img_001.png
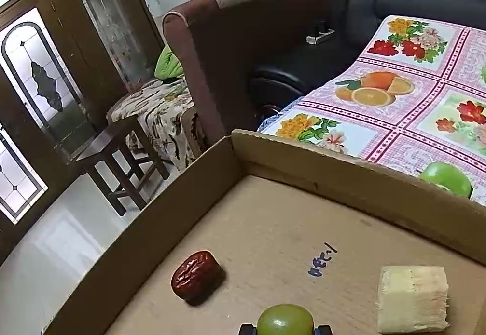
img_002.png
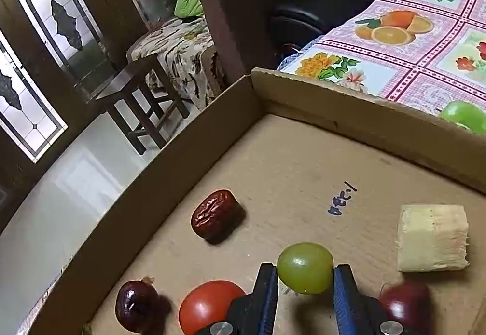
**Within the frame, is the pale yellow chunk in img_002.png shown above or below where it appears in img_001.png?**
above

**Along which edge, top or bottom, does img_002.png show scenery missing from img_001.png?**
bottom

